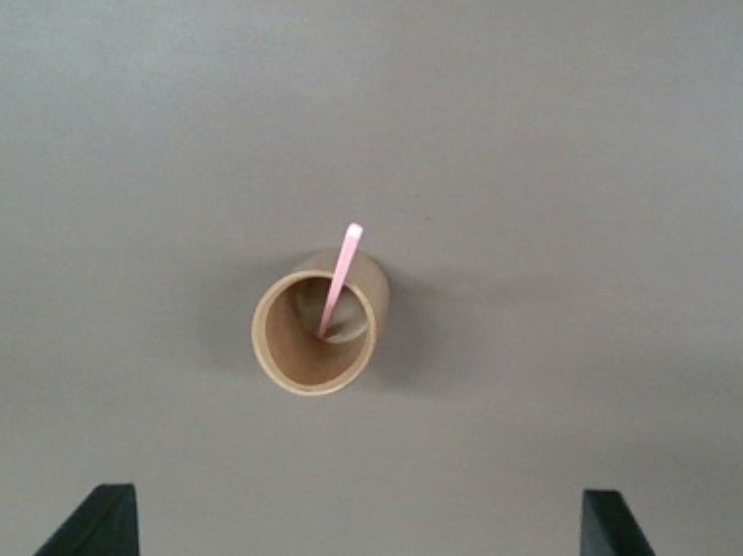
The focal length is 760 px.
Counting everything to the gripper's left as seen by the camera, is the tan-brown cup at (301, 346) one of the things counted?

Yes.

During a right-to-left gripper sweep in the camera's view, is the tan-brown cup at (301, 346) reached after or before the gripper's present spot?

After.

